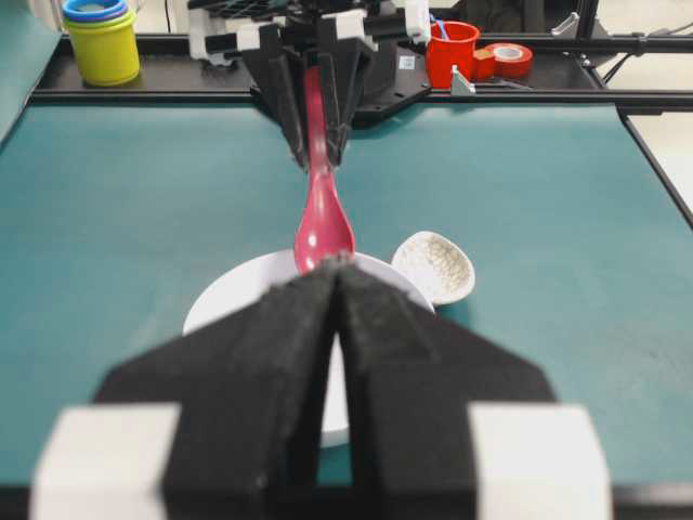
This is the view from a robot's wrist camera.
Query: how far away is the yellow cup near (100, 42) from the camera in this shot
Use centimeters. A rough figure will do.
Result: 82 centimeters
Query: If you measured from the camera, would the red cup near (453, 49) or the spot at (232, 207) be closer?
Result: the spot at (232, 207)
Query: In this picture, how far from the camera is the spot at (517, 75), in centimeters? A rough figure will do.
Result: 88 centimeters
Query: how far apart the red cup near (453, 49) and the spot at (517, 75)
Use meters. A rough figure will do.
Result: 0.10 meters
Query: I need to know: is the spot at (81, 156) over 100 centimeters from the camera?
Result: no
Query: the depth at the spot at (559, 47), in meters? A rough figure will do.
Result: 0.95 meters
